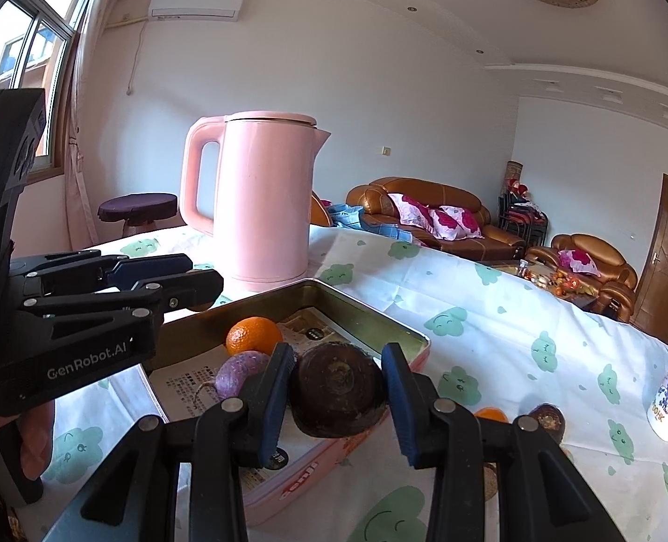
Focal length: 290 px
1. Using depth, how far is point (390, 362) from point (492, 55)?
Approx. 428.7 centimeters.
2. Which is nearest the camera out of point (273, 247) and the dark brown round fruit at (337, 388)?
The dark brown round fruit at (337, 388).
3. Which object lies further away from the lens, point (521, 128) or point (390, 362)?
Point (521, 128).
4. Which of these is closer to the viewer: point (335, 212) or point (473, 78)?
Point (335, 212).
